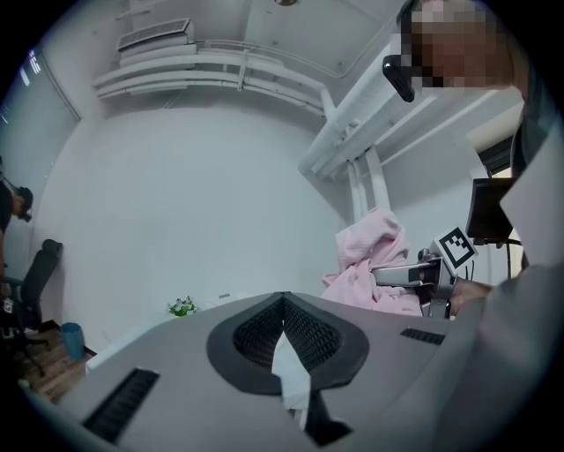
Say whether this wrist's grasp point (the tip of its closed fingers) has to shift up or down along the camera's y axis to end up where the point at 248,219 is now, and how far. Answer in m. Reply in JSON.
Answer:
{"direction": "up", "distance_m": 0.103}

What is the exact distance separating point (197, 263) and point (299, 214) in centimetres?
76.7

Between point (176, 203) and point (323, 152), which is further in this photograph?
point (323, 152)

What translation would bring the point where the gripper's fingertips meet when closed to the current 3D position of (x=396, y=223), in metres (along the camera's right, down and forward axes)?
(0.175, -0.058, 0.068)

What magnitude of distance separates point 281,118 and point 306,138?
34.8 cm

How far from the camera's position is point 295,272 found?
895 millimetres

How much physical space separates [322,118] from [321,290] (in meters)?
1.992

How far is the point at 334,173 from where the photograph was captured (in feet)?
3.928

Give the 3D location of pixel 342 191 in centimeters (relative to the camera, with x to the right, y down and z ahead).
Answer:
(58.2, -35.2, 122.4)

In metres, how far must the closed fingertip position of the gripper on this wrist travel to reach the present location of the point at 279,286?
0.805

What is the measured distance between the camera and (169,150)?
77.3 centimetres

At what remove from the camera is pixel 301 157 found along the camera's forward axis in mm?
1147

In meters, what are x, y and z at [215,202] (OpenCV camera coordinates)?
(-0.449, -0.161, 0.820)

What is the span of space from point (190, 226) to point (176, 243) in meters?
0.137

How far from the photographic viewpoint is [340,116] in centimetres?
63.1

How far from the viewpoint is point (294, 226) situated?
970mm

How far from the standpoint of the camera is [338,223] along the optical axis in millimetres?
1116

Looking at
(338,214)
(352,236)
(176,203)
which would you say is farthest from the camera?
(338,214)

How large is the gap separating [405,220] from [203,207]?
1378 millimetres

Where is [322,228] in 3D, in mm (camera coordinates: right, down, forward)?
(321, 11, 1049)

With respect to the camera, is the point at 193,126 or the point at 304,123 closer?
the point at 193,126

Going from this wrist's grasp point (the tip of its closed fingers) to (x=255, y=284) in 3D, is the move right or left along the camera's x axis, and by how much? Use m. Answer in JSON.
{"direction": "left", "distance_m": 0.185}

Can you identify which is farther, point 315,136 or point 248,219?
point 315,136

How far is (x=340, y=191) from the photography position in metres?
1.217

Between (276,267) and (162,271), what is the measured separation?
72.7cm

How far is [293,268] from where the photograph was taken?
2.934 feet

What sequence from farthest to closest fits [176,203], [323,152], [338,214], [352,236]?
[338,214], [323,152], [176,203], [352,236]
